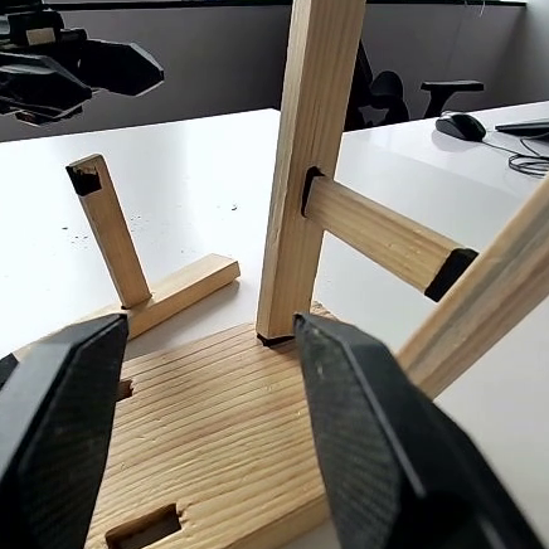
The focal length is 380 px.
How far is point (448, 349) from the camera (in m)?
0.156
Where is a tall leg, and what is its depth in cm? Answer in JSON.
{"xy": [328, 4], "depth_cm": 18.6}
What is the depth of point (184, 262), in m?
0.404
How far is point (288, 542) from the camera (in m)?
0.195
